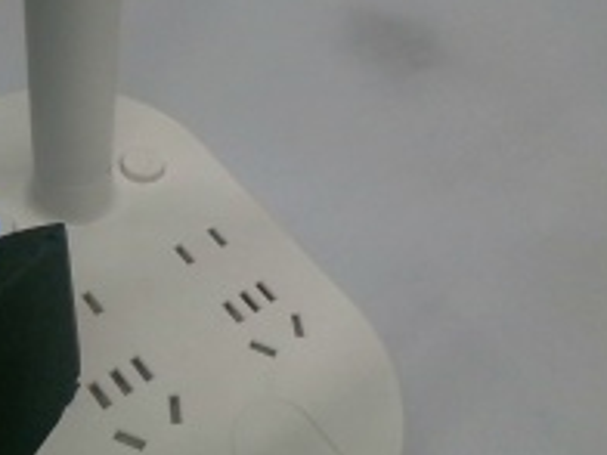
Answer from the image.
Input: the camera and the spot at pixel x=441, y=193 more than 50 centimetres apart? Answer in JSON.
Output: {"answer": false}
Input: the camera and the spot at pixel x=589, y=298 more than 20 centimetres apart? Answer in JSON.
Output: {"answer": true}
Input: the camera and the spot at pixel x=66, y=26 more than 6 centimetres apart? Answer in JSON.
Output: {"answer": true}
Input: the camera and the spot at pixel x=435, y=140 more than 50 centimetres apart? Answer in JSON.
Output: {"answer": false}
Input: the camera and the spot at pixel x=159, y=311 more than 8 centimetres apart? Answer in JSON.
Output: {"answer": true}
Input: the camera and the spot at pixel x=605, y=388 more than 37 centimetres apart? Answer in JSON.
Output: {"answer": false}
